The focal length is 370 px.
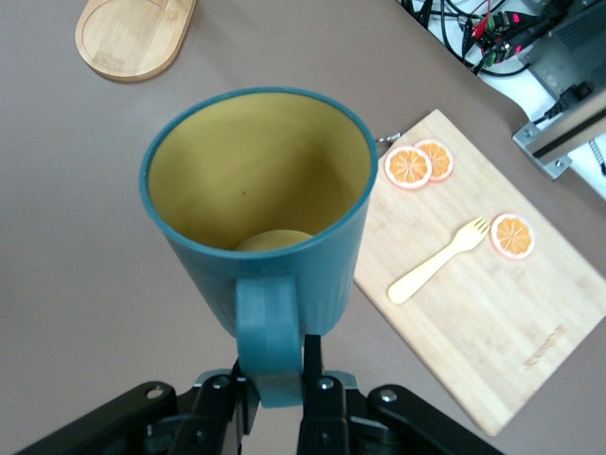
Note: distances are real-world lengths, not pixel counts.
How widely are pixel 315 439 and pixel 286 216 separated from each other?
125mm

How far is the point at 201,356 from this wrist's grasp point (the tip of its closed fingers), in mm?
285

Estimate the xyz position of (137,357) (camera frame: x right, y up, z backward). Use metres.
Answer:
(-0.189, -0.142, -0.411)

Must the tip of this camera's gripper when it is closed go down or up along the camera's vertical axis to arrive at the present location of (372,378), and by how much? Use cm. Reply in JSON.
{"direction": "down", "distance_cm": 10.7}

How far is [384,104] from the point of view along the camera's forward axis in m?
0.504

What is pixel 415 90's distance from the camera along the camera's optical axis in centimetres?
51.2

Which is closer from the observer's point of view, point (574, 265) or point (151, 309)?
point (151, 309)

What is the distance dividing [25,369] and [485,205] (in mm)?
571

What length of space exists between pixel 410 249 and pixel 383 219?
0.161 ft

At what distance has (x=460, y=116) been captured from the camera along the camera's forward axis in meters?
0.507

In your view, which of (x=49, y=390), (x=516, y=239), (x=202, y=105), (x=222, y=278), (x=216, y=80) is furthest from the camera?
(x=216, y=80)

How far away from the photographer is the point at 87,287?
42.4 centimetres

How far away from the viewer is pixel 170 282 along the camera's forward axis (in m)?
0.432

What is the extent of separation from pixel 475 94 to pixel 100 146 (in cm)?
51.2

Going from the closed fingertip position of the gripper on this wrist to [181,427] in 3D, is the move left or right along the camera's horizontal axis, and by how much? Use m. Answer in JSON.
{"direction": "left", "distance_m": 0.021}

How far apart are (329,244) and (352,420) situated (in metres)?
0.053

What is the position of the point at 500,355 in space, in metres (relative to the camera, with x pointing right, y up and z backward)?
(0.227, -0.145, -0.425)

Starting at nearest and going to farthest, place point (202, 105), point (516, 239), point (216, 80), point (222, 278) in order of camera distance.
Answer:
point (222, 278) < point (202, 105) < point (516, 239) < point (216, 80)

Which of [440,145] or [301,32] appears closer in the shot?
[440,145]

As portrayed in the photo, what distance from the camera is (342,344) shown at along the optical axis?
42.8 centimetres

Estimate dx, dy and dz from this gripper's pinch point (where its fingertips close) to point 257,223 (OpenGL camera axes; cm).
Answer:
(-1.6, 6.7, -3.4)

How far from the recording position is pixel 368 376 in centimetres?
42.2

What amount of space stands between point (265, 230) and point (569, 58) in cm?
52.6

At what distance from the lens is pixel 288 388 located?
0.398ft

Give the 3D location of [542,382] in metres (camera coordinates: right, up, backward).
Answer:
(0.276, -0.176, -0.424)

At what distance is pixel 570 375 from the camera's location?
433 millimetres

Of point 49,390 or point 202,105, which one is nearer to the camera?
point 202,105
